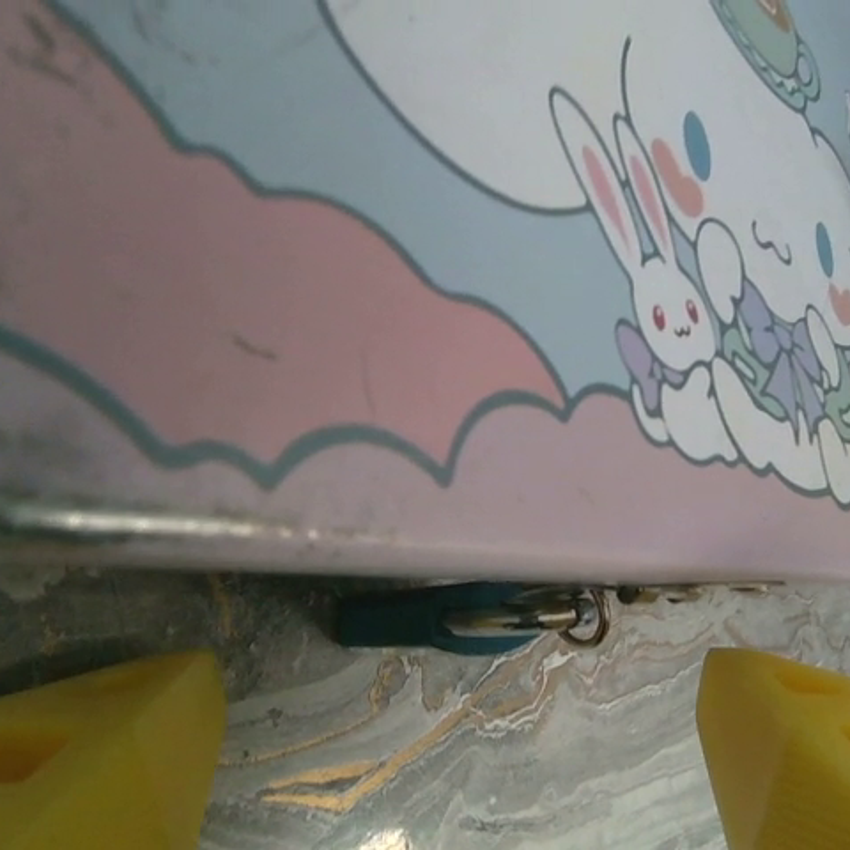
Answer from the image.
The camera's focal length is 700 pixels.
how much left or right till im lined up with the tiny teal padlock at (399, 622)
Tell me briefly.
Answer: Should be 0.9 cm to the left.
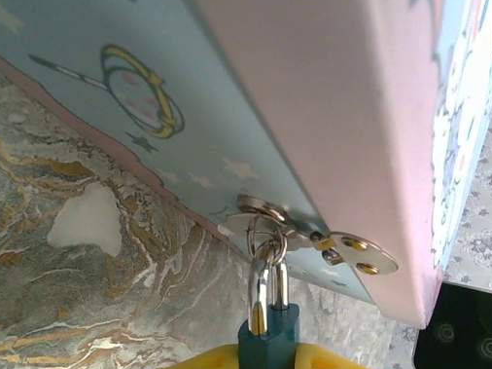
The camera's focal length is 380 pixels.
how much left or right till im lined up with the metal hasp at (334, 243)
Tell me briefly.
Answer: Should be 1.4 cm to the right.
